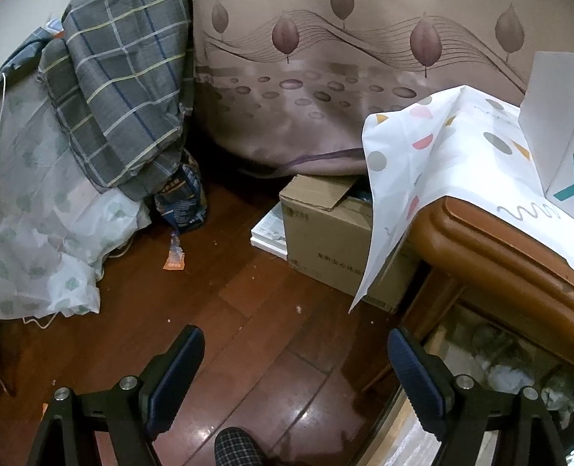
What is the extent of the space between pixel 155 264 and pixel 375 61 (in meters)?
0.779

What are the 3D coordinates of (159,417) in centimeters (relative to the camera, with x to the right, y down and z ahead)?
(-4.0, 5.5, 5.8)

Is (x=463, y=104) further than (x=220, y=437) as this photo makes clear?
No

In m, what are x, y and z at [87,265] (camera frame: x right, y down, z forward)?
(-0.645, 0.086, 0.663)

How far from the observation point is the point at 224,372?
500mm

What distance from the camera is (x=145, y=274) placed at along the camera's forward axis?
0.712 metres

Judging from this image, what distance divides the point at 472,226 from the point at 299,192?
43.3 cm

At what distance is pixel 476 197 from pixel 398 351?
3.59 inches

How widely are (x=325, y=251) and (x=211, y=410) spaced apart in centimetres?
42.3

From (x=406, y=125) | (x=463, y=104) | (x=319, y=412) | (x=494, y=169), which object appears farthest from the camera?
(x=319, y=412)

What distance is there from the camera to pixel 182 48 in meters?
0.595

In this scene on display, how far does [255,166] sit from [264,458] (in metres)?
0.701

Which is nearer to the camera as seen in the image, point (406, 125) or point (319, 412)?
point (406, 125)

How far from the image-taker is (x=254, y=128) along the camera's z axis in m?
0.635

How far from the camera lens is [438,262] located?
0.379 feet

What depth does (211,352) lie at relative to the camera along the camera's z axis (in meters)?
0.535

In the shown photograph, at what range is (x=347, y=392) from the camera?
450 mm

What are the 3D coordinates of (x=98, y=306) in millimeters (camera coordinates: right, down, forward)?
(-578, 207, 624)

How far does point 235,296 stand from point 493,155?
1.999 feet

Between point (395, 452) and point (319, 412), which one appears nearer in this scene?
point (395, 452)

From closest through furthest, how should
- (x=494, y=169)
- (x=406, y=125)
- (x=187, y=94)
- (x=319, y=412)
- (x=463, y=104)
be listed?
(x=494, y=169) < (x=463, y=104) < (x=406, y=125) < (x=319, y=412) < (x=187, y=94)

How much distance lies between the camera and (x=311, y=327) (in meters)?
0.562

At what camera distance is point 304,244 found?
58.1 centimetres
